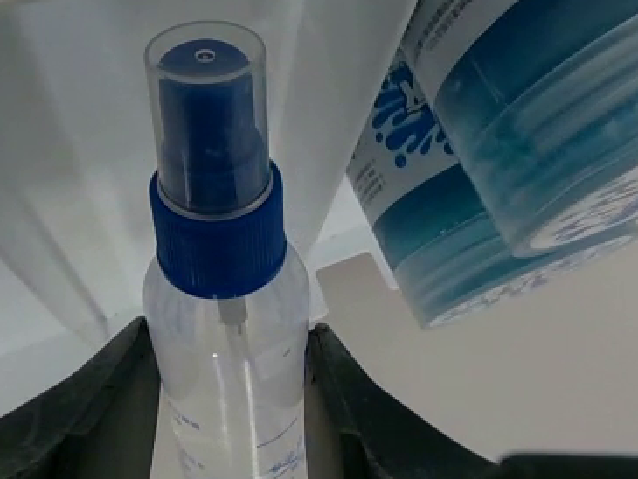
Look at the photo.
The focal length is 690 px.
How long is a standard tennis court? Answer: A standard tennis court is about 23.77 metres long.
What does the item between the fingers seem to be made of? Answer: Clear and blue plastic
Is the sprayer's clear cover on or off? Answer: The clear cover is on.
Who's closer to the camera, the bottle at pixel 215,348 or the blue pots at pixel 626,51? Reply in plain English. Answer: Checking the bottle at pixel 215,348 against the blue pots at pixel 626,51, the one with less depth is the blue pots.
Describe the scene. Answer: A clear spray bottle with a blue top sits between two dark gripper fingers. Two blue and white containers appear at the upper right, and the background is pale with white surfaces.
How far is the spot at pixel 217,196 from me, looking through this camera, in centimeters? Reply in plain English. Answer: The spot at pixel 217,196 is at a depth of 9.8 cm.
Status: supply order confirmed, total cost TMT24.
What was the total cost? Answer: The total cost was TMT24.
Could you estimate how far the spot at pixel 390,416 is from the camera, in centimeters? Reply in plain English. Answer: The spot at pixel 390,416 is at a depth of 9.0 cm.
